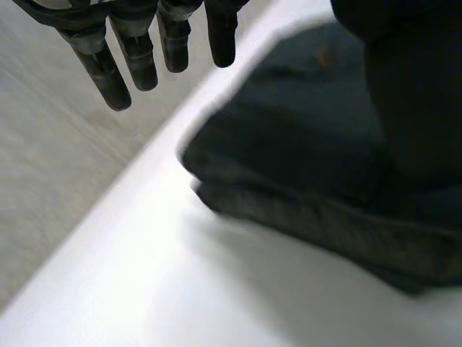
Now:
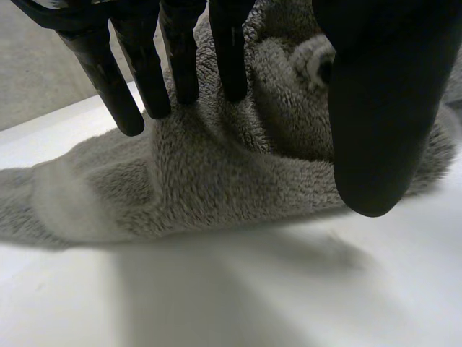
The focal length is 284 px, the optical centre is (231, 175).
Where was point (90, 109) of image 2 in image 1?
[145, 181]
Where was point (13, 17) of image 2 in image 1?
[33, 121]
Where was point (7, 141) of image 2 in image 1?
[83, 252]
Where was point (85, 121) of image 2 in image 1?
[151, 201]
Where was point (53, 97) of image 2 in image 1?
[99, 180]
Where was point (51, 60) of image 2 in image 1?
[82, 144]
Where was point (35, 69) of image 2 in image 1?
[73, 161]
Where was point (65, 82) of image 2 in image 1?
[104, 159]
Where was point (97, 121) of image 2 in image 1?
[166, 200]
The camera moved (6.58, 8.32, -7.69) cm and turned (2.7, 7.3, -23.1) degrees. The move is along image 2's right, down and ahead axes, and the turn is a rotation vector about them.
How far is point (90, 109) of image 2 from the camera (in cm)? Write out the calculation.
Match in image 1: (145, 181)
Lens distortion: small
With the camera's turn undone = (145, 181) rotated by (-2.7, -7.3, 23.1) degrees = (107, 151)
Parallax in y = 151 − 109 = 42 px
Pixels from centre = 151 − 175 = -24 px
Depth = (focal length × move down − pixels from centre × move ahead) / parallax = (284 × 8.32 − (-24) × (-7.69)) / 42 = (2362.88 − 184.56) / 42 = 2178.32 / 42 = 51.9 cm
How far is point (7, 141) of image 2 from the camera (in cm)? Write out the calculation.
Match in image 1: (83, 252)
Lens distortion: small
With the camera's turn undone = (83, 252) rotated by (-2.7, -7.3, 23.1) degrees = (9, 195)
Parallax in y = 195 − 141 = 54 px
Pixels from centre = 195 − 175 = 20 px
Depth = (focal length × move down − pixels from centre × move ahead) / parallax = (284 × 8.32 − 20 × (-7.69)) / 54 = (2362.88 − (-153.8)) / 54 = 2516.68 / 54 = 46.6 cm
